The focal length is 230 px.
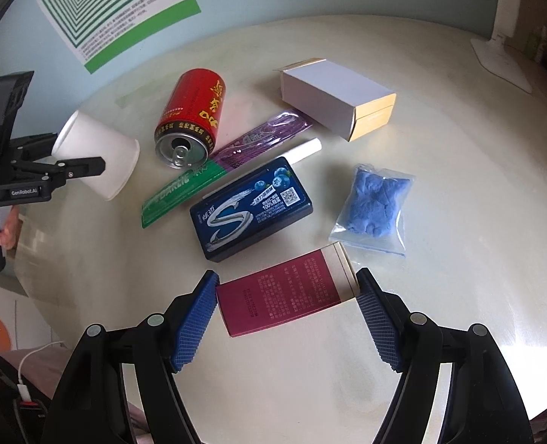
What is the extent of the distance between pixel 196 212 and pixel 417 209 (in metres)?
0.18

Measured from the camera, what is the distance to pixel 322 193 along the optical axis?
184 mm

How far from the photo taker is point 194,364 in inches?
6.23

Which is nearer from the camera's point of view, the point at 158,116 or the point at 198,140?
the point at 198,140

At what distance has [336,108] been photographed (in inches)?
6.59

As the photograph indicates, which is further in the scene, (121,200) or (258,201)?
(121,200)

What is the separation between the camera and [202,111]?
0.19 metres

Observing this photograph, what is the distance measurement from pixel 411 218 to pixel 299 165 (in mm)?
106

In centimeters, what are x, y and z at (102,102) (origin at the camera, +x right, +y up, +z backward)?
(-50.1, 33.6, -46.5)

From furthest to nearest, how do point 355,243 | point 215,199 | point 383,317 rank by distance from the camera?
point 215,199 > point 355,243 > point 383,317

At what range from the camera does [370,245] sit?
0.16 m

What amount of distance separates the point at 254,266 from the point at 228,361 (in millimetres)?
80

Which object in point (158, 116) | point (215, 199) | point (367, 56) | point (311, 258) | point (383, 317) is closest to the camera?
point (383, 317)

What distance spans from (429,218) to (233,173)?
0.586 ft

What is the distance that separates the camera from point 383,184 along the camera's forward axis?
14.8cm

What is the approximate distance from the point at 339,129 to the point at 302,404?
0.22m

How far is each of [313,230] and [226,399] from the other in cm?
15.5

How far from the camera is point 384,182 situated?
148mm

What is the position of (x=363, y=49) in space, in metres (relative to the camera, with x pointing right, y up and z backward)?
(0.129, 0.255, -0.252)

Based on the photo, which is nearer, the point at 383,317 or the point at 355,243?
the point at 383,317

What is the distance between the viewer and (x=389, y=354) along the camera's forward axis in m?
0.07

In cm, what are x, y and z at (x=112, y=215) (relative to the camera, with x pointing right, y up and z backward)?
(-21.2, 0.6, -25.0)

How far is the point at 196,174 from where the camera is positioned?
0.22 m
